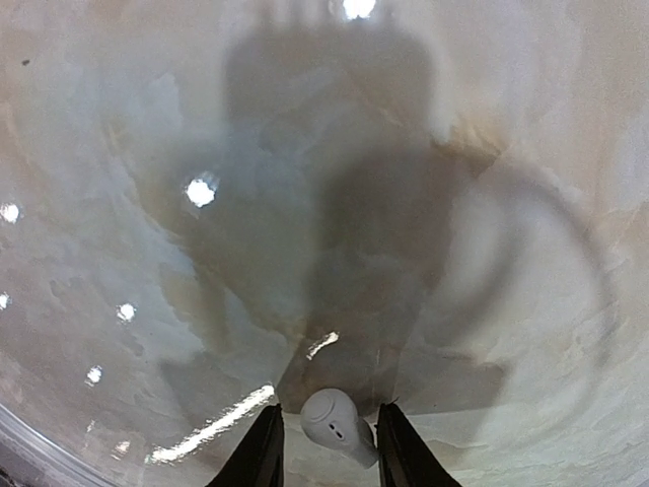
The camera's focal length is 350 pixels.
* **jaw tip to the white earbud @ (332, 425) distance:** 1.0 centimeters
